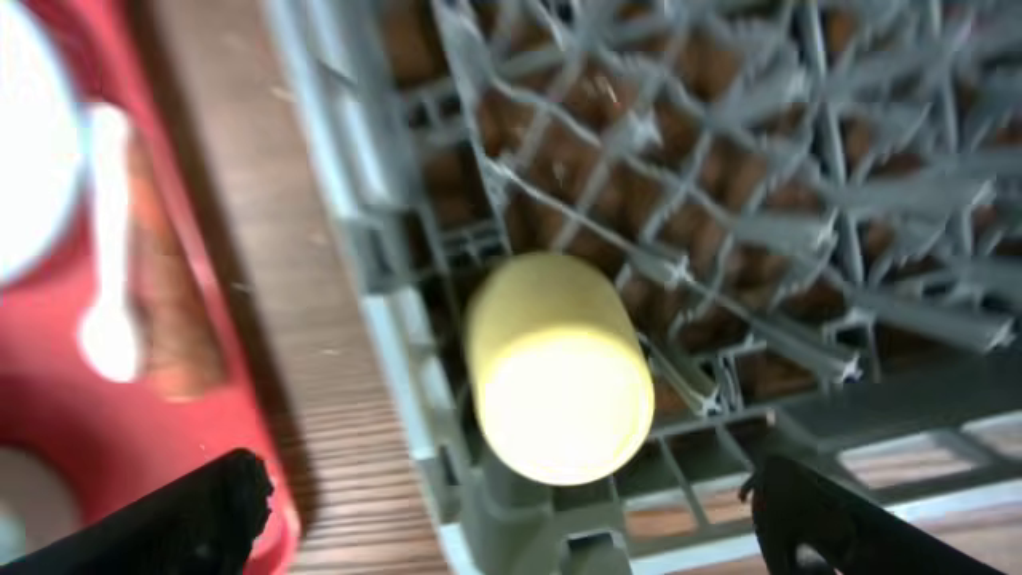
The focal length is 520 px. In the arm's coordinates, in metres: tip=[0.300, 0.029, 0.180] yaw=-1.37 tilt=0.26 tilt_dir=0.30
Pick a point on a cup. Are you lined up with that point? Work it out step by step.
Cup: at (559, 371)
Spot straight below the gripper: (512, 362)
Gap right in the picture ≈ 0.015 m
Gap up in the picture ≈ -0.002 m
Picture right, in the arm's axes = (cos(yaw), sin(yaw)) = (cos(-1.37), sin(-1.37)) = (0.199, -0.980)
Picture up, in the arm's axes = (-sin(yaw), cos(yaw)) = (0.980, 0.199)
Move = gap right * picture right + gap up * picture up = 0.015 * (0.199, -0.980) + (-0.002) * (0.980, 0.199) = (0.001, -0.015) m
Goal = tip + move = (0.300, 0.029) + (0.001, -0.015) = (0.301, 0.014) m
Distance to move = sqrt(0.001^2 + (-0.015)^2) = 0.015 m
Lined up (within 0.02 m)? 0.015 < 0.02, so yes
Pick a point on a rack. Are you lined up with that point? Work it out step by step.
Rack: at (895, 192)
Spot straight below the gripper: (512, 362)
Gap right in the picture ≈ 0.186 m
Gap up in the picture ≈ 0.054 m
Picture right, in the arm's axes = (cos(yaw), sin(yaw)) = (cos(-1.37), sin(-1.37)) = (0.199, -0.980)
Picture up, in the arm's axes = (-sin(yaw), cos(yaw)) = (0.980, 0.199)
Move = gap right * picture right + gap up * picture up = 0.186 * (0.199, -0.980) + 0.054 * (0.980, 0.199) = (0.090, -0.172) m
Goal = tip + move = (0.300, 0.029) + (0.090, -0.172) = (0.390, -0.143) m
Distance to move = sqrt(0.090^2 + (-0.172)^2) = 0.194 m
Lined up (within 0.02 m)? 0.194 >= 0.02, so no
